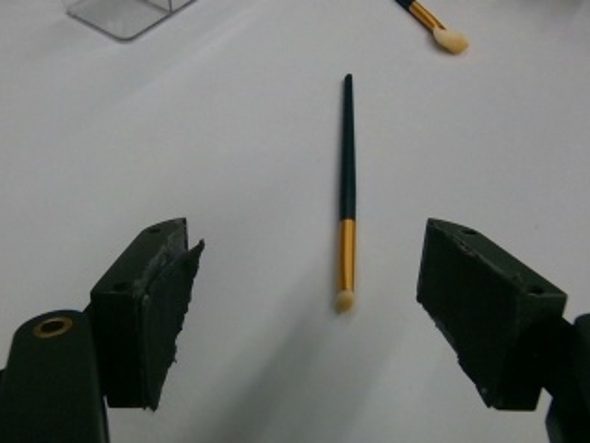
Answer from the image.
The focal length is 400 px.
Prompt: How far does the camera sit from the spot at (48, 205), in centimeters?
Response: 17.7

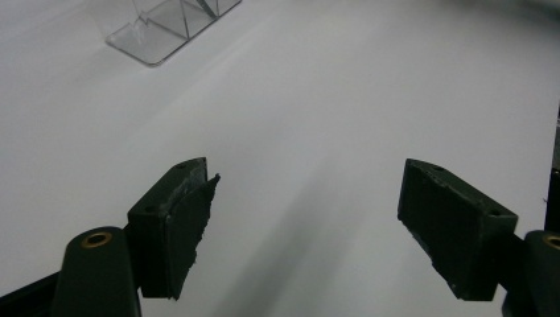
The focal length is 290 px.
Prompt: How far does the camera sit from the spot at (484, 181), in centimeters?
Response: 20.1

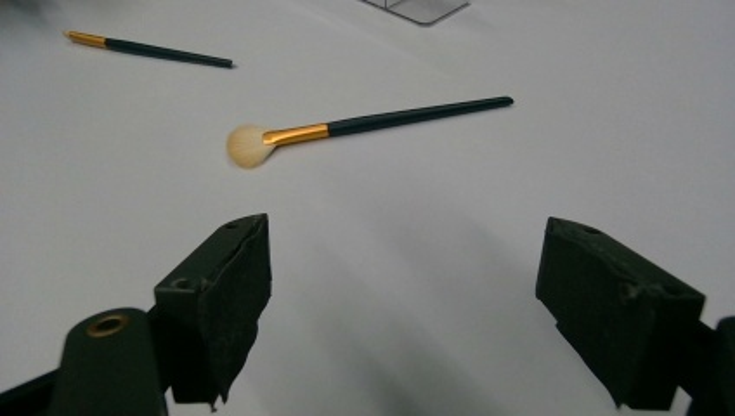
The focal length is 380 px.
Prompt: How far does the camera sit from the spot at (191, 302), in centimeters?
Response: 6.5

